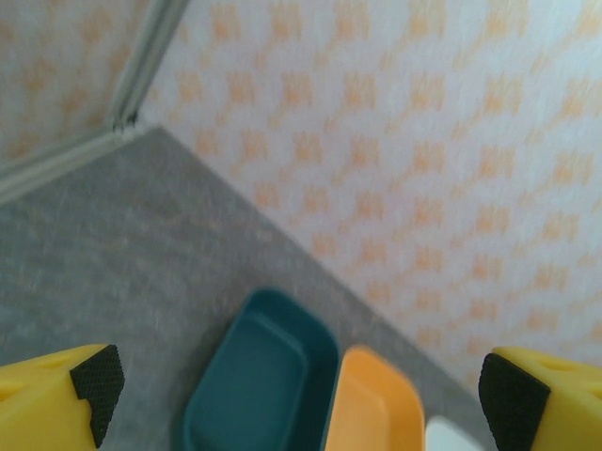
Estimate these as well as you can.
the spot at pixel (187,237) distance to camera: 56.2cm
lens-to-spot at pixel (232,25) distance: 54.7cm
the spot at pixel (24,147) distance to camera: 51.8cm
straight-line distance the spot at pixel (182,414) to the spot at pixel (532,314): 58.6cm
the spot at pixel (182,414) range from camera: 41.4cm
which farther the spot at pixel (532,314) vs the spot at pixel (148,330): the spot at pixel (532,314)
